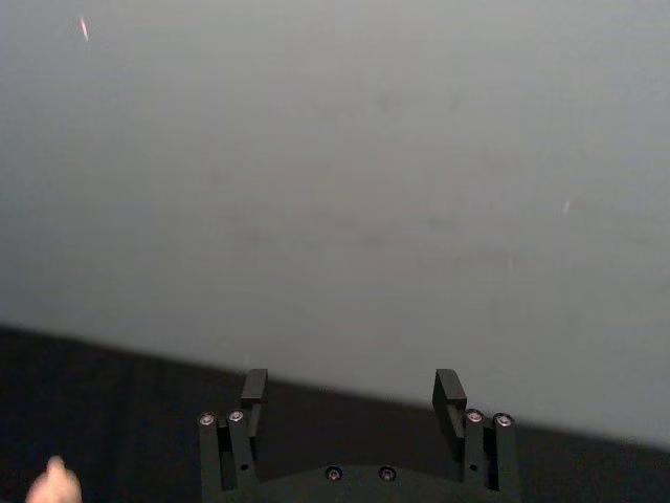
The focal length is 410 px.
Q1. How far off is the wall at [336, 157] from whoever took this picture, in cm? Tell me briefly.
A1. Depth: 36.4 centimeters.

Q2. Does point [172, 167] fall at a range of less than 100 centimeters from the camera? (yes/no)
A2. yes

Q3. distance from point [51, 342] to the wall at [336, 157], in cm? Tell me briefly.
A3. Roughly 44.5 centimeters.

Q4. How far away from the viewer does point [437, 194] sit, in cm? Tell me briefly.
A4. Maybe 34.9 centimeters.

Q5. Say the depth of point [334, 73]. Give it in cm. Tell me briefly.
A5. Approximately 34.2 centimeters.

Q6. dist point [172, 167] to point [69, 74], in cm? Tell me briefly.
A6. About 14.4 centimeters.

Q7. Is point [477, 394] less than 100 centimeters away from where the picture was taken? (yes/no)
A7. yes

